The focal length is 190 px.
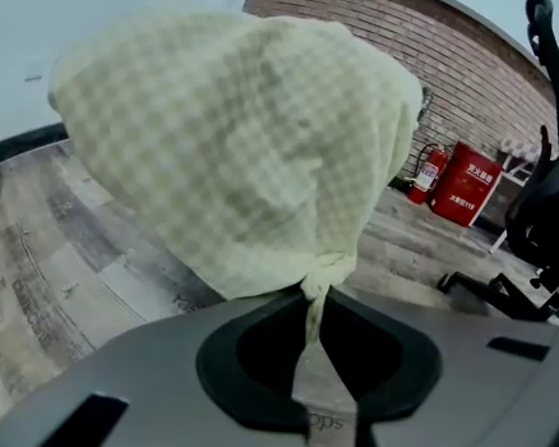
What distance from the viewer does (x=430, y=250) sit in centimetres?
67.2

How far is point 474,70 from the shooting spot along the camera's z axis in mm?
600

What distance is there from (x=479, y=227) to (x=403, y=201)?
811 mm

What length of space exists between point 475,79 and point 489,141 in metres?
0.441

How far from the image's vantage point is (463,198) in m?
0.898

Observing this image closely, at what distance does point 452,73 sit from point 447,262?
1.170m

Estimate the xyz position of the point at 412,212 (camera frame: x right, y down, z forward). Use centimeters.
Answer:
(76.4, -4.6, 95.0)

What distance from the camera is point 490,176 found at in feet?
2.472

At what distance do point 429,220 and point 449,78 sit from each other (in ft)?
3.073

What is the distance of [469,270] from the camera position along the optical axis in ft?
1.987

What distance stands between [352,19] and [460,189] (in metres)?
1.302

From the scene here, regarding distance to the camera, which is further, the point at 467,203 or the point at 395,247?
the point at 467,203

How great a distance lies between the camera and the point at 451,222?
0.974 metres

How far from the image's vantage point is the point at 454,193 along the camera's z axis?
2.985ft

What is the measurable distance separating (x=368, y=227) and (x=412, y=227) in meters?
0.305

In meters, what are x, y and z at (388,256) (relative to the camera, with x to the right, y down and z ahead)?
(0.371, 0.122, 0.600)

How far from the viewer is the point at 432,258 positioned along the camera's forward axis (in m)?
0.628

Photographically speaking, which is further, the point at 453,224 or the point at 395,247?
the point at 453,224

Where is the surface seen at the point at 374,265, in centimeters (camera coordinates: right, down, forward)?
(29.0, 13.6, 55.4)

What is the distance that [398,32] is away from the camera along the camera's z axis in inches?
27.05
